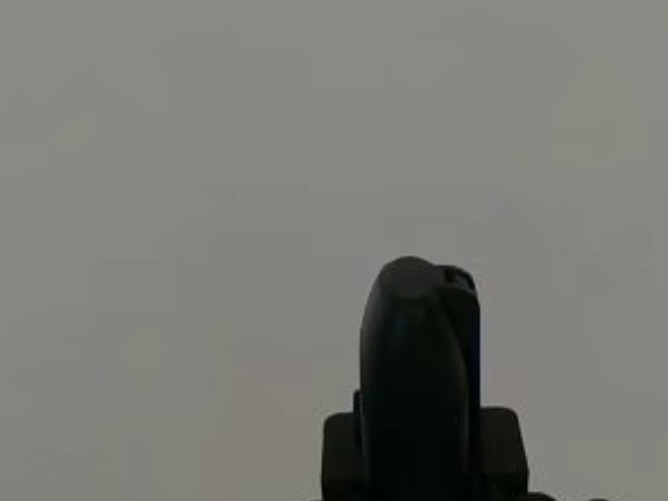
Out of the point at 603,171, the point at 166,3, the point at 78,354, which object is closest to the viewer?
the point at 603,171

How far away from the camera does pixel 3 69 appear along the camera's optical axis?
0.62 metres

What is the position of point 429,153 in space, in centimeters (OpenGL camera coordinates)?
(5.5, 5.6, -51.0)

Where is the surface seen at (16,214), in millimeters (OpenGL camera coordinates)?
(-227, 26, -652)

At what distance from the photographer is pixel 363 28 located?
0.51 meters

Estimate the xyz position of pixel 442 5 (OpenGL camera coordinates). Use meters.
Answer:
(0.059, 0.133, -0.482)

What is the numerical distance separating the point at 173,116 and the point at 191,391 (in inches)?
7.62

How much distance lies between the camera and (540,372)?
0.51 m

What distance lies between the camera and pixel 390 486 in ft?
0.50

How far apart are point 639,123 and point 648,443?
0.18m

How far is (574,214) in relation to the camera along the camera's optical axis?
1.582 ft

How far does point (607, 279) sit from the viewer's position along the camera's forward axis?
48.3cm

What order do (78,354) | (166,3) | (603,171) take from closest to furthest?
(603,171) < (166,3) < (78,354)

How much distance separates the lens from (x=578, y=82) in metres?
0.46

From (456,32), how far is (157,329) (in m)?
0.30

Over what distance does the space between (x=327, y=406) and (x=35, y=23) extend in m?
0.32

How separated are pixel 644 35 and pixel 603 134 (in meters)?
0.06

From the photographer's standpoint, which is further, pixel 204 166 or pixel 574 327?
pixel 204 166

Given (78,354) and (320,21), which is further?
(78,354)

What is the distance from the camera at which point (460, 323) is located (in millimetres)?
152

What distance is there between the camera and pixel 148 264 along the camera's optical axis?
61.7 centimetres

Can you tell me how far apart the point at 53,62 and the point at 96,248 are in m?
0.13
